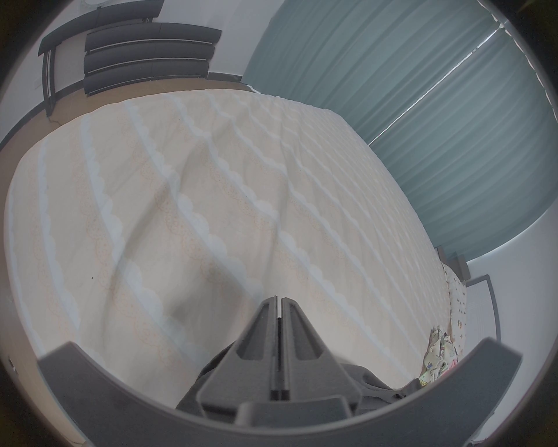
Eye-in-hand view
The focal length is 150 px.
The spot at x=219, y=242 is at a depth of 14.5 centimetres.
The segment joining the spot at x=162, y=189 and the spot at x=241, y=95 has a length of 34.8 centimetres.
In the comparison between the spot at x=379, y=195 and the spot at x=223, y=140, the closer to the camera is the spot at x=223, y=140.
